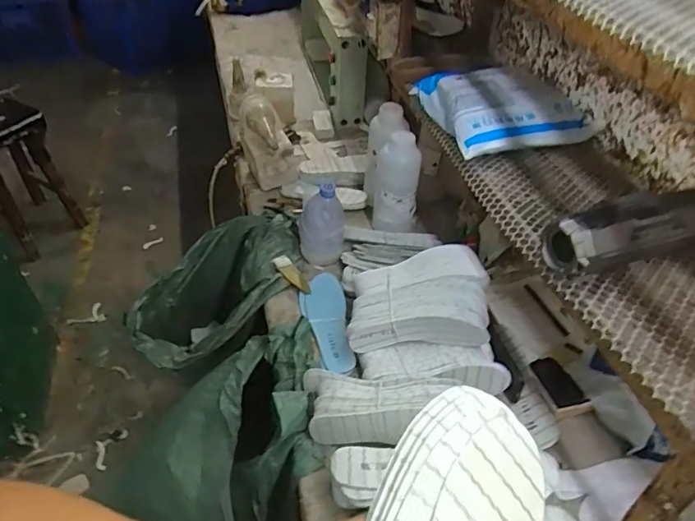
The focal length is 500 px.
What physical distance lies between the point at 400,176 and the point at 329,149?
37.5cm

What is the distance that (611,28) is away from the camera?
50.4cm

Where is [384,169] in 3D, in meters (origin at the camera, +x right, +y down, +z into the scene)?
(0.083, -0.206, 1.127)

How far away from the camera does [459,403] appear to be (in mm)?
388

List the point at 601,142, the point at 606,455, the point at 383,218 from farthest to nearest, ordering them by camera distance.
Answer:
the point at 383,218
the point at 601,142
the point at 606,455

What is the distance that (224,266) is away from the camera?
50.62 inches

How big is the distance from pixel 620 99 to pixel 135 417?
150.0 centimetres

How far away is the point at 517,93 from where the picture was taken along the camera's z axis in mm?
906

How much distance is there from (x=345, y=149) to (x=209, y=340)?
27.16 inches

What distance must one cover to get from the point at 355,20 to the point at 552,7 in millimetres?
911

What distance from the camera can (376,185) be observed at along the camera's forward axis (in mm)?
1165

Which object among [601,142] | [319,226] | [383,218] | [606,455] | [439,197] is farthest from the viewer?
[439,197]

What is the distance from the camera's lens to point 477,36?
3.997 feet

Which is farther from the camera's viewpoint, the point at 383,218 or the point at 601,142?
the point at 383,218

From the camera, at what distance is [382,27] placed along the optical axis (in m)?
1.082

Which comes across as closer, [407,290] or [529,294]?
[407,290]

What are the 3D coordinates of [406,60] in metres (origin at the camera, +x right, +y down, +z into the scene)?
(0.130, -0.441, 1.093)

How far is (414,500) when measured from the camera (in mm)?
335

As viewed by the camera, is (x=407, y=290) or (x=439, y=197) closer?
(x=407, y=290)

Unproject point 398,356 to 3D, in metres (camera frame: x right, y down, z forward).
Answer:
(0.089, 0.168, 0.870)

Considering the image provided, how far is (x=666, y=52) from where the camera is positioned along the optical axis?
1.461 feet

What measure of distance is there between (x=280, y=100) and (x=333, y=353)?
88.1 centimetres

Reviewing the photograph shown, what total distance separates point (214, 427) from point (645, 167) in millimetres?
857
